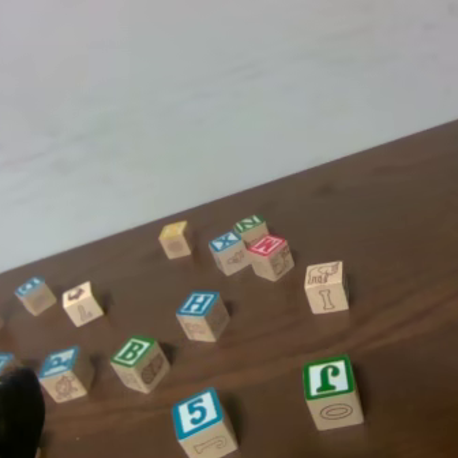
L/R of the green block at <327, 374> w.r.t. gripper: right
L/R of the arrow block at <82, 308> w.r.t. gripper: left
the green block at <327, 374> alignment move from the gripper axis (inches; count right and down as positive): [1.6, 4.5]
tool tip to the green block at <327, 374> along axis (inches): 5.6
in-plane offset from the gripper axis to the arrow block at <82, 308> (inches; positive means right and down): [-7.2, 6.9]
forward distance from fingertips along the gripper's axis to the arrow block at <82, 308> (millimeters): 309
